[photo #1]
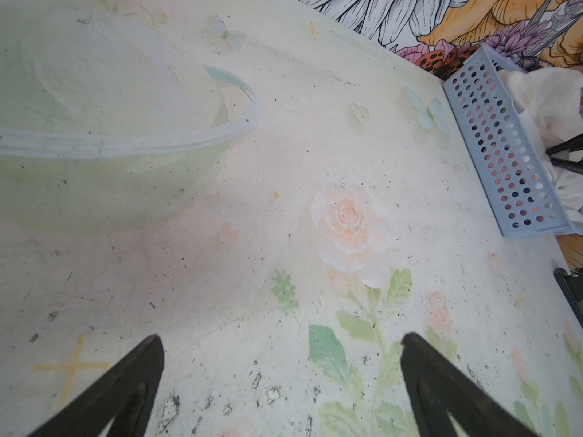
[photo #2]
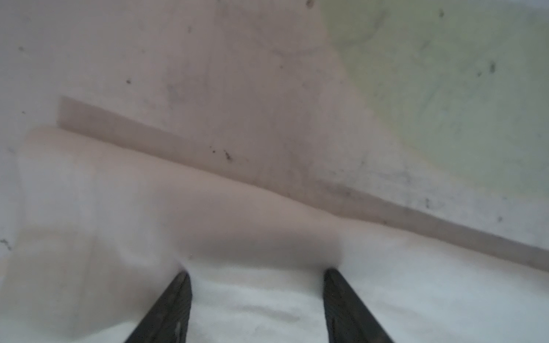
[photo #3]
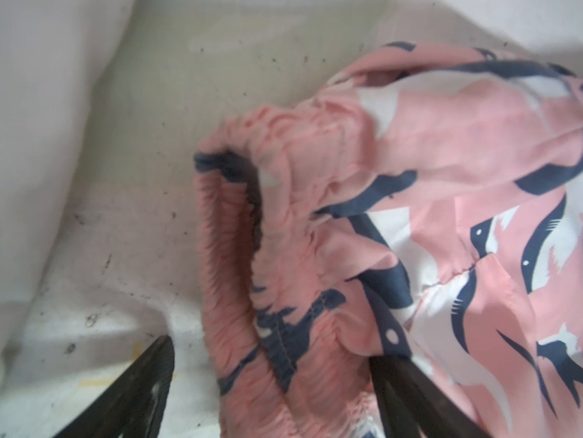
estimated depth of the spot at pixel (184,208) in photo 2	8.4 centimetres.
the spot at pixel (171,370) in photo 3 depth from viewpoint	9.2 centimetres.
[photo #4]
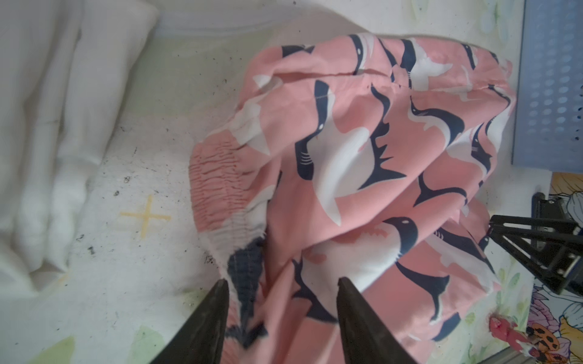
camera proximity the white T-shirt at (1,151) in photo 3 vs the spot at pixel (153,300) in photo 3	The white T-shirt at (1,151) in photo 3.
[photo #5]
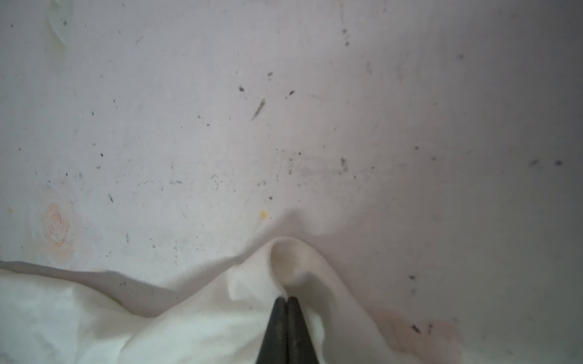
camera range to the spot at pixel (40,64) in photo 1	17.2 centimetres.
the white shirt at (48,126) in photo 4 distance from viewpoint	11.8 centimetres.
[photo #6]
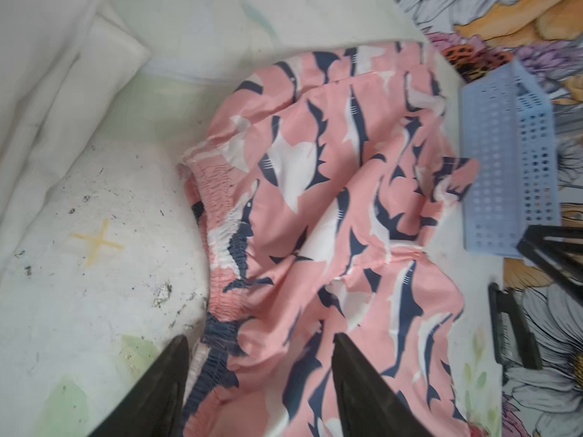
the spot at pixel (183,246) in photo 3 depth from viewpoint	9.2 centimetres.
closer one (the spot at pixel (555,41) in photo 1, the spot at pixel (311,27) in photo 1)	The spot at pixel (311,27) in photo 1.
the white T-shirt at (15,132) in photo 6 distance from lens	12.0 centimetres.
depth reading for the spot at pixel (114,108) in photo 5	14.1 centimetres.
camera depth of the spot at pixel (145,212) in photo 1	17.7 centimetres.
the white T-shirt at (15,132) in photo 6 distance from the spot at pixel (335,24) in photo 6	34.9 centimetres.
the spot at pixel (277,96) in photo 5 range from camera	9.8 centimetres.
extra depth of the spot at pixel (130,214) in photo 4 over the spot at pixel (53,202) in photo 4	2.8 centimetres.
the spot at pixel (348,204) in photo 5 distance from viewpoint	9.2 centimetres.
